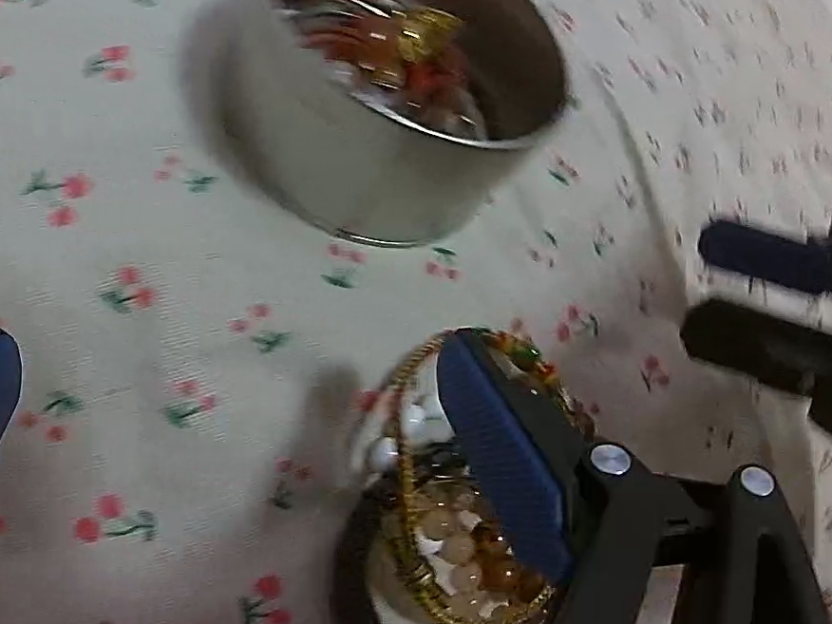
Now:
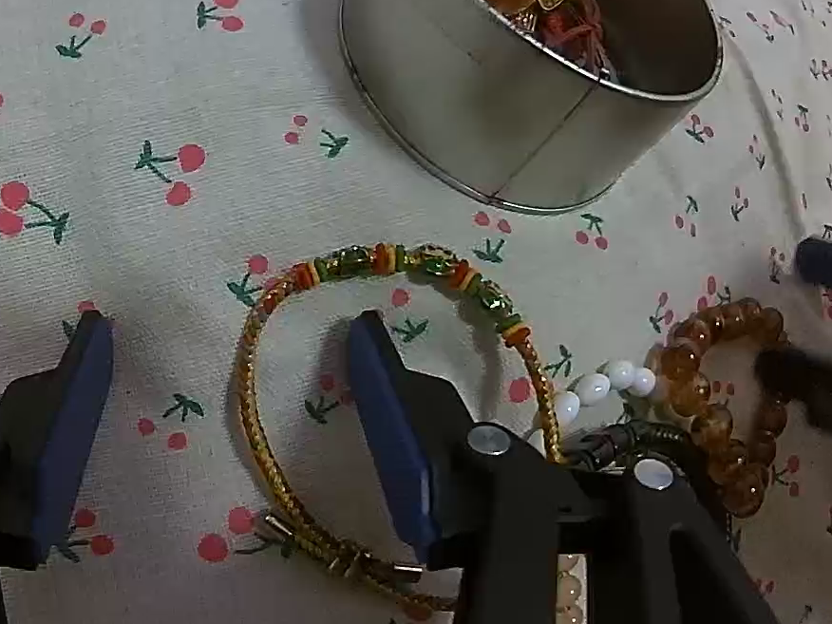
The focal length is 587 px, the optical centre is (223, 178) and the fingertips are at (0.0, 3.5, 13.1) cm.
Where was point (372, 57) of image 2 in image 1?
[243, 107]
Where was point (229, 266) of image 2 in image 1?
[104, 280]
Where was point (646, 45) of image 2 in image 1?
[510, 94]
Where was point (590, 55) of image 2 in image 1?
[455, 103]
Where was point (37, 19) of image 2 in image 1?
out of view
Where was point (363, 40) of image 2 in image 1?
[236, 91]
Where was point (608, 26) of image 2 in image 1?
[478, 76]
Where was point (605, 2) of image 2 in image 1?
[476, 54]
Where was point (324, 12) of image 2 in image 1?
[204, 66]
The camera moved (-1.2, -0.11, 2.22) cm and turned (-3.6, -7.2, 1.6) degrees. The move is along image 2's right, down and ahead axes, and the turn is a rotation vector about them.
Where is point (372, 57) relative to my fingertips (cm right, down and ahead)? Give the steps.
Same point in image 1: (243, 107)
Lens distortion: too large to triangulate
Depth by eye ≈ 13.7 cm
Right of the camera = (x − centre x) × depth ÷ focal length = (372 − 223) × 13.7 ÷ 587 = 3.5 cm
Down from the camera = (y − centre y) × depth ÷ focal length = (57 − 178) × 13.7 ÷ 587 = -2.8 cm
From the fingertips = (right, down, depth) − fingertips = (3.5, -2.8, 13.7) − (0.0, 3.5, 13.1) = (3.5, -6.3, 0.6) cm
Between the fingers? no
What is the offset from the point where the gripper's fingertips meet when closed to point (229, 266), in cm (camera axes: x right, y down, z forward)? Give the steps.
Same point in image 1: (104, 280)
Lens distortion: small
Corrected for the turn = (104, 280) rotated by (3.6, 7.2, -1.6) degrees = (182, 243)
Disparity in x = 182 − 229 = -47 px
Pixels from centre = 182 − 223 = -41 px
Depth = (focal length × move right − pixels from centre × move ahead) ÷ disparity = (587 × (-1.2) − (-41) × 2.22) ÷ (-47) = (-704.4 − (-91.02)) ÷ (-47) = -613.38 ÷ (-47) = 13.1 cm
Right of the camera = (x − centre x) × depth ÷ focal length = (229 − 223) × 13.1 ÷ 587 = 0.1 cm
Down from the camera = (y − centre y) × depth ÷ focal length = (266 − 178) × 13.1 ÷ 587 = 2.0 cm
From the fingertips = (right, down, depth) − fingertips = (0.1, 2.0, 13.1) − (0.0, 3.5, 13.1) = (0.1, -1.5, 0.0) cm
Between the fingers? maybe
